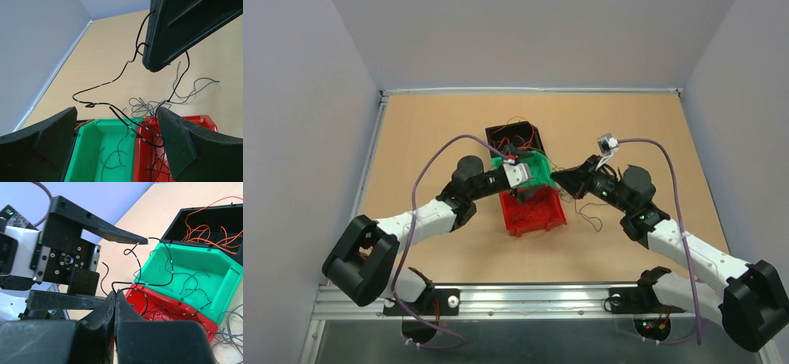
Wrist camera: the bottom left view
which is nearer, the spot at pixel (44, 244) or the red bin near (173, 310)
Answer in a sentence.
Comparing how far the spot at pixel (44, 244) and the red bin near (173, 310) are from the camera, the nearer is the spot at pixel (44, 244).

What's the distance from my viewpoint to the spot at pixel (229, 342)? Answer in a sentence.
The estimated depth of the spot at pixel (229, 342) from the camera is 25.5 centimetres.

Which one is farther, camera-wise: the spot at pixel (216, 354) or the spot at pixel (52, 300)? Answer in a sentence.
Ranking the spot at pixel (216, 354) and the spot at pixel (52, 300) by depth, the farther comes out as the spot at pixel (216, 354).

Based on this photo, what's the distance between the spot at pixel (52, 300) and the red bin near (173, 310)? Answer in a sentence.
The distance separating the spot at pixel (52, 300) and the red bin near (173, 310) is roughly 22.5 centimetres.

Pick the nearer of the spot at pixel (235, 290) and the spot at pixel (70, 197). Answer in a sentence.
Depth-wise, of the spot at pixel (235, 290) and the spot at pixel (70, 197), the nearer is the spot at pixel (235, 290).

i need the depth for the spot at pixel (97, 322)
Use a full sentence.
The camera's distance to the spot at pixel (97, 322) comes out to 7.2 centimetres.

